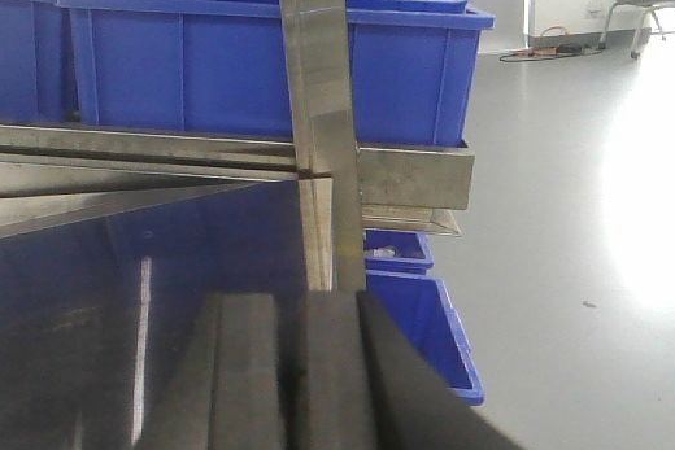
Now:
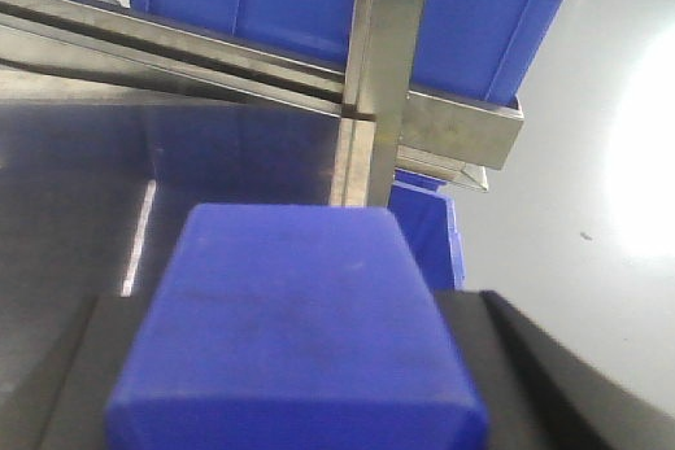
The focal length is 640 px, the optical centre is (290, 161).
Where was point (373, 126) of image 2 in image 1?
[330, 181]
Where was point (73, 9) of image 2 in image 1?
[25, 134]
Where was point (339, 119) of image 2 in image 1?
[297, 181]
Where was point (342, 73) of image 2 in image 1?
[291, 143]
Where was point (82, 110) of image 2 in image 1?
[41, 219]
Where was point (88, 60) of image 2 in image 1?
[45, 177]
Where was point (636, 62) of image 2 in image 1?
[591, 139]
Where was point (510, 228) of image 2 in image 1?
[512, 311]
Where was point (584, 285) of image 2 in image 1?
[601, 353]
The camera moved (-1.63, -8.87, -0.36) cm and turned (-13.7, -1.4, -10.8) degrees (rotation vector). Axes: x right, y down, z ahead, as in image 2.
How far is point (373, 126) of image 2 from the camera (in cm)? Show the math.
Match in image 1: (330, 181)
Lens distortion: small
Without the rotation = (330, 181) rotated by (13.7, 1.4, 10.8) degrees = (357, 36)
Disparity in y = 36 − 126 = -90 px
Pixels from centre = 36 − 161 = -125 px
Depth = (focal length × move down − pixels from centre × move ahead) / disparity = (640 × (-8.87) − (-125) × (-0.36)) / (-90) = (-5676.8 − 45) / (-90) = -5721.8 / (-90) = 63.6 cm
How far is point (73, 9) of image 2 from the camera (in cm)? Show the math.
Match in image 1: (25, 134)
Lens distortion: small
Without the rotation = (25, 134) rotated by (13.7, 1.4, 10.8) degrees = (55, -73)
Disparity in y = -73 − 9 = -82 px
Pixels from centre = -73 − 161 = -234 px
Depth = (focal length × move down − pixels from centre × move ahead) / disparity = (640 × (-8.87) − (-234) × (-0.36)) / (-82) = (-5676.8 − 84.24) / (-82) = -5761.04 / (-82) = 70.3 cm
